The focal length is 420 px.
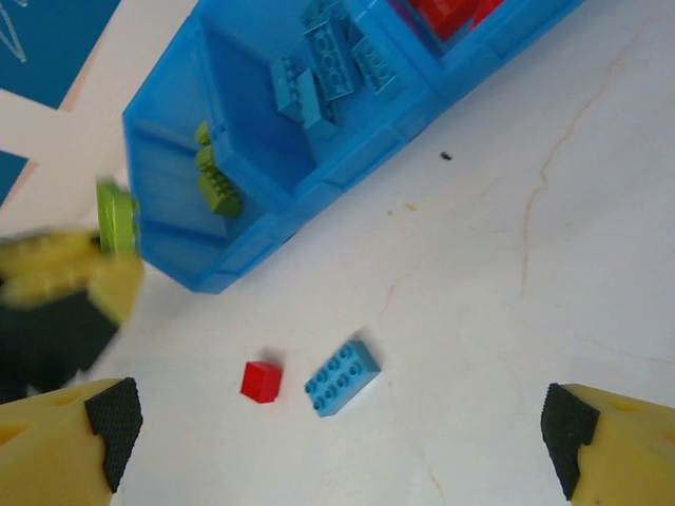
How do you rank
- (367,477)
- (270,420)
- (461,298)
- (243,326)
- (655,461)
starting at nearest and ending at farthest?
(655,461) < (461,298) < (367,477) < (270,420) < (243,326)

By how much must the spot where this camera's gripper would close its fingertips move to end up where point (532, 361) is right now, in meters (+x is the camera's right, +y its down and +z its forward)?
(0.125, 0.036, 0.172)

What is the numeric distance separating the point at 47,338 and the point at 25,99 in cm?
57.3

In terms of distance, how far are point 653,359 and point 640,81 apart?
16.7 cm

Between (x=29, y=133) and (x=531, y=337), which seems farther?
(x=29, y=133)

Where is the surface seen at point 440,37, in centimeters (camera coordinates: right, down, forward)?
(8.7, -17.9, 34.2)

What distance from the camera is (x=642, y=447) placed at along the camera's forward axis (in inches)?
2.55

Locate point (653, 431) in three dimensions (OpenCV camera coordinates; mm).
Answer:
(53, 30, 68)

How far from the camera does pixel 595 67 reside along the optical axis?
27.1 centimetres

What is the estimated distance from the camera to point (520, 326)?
10.78 inches

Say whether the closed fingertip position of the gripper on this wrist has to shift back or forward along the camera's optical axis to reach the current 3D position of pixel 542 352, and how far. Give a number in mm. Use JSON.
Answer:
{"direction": "forward", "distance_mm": 169}

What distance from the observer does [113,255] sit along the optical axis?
232mm

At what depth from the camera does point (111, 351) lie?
65.5cm

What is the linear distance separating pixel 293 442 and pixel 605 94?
368 mm

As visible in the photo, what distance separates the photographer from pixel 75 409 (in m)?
0.074

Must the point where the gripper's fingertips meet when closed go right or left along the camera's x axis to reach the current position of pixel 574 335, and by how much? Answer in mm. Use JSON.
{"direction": "right", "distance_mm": 146}

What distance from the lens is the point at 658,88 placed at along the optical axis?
0.809 ft

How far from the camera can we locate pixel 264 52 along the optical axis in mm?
464

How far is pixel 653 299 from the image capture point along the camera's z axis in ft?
0.758

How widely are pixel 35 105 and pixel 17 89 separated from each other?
3.2 cm

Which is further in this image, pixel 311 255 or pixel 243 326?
pixel 243 326

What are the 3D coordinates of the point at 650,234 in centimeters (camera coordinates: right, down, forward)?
(18.2, -1.1, 23.7)

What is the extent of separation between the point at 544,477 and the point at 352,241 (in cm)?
22.4

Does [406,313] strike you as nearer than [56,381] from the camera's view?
No

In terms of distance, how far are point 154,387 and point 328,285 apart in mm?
325

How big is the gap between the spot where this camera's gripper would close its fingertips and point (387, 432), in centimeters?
25.5

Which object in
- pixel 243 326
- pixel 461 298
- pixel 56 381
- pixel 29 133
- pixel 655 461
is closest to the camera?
pixel 655 461
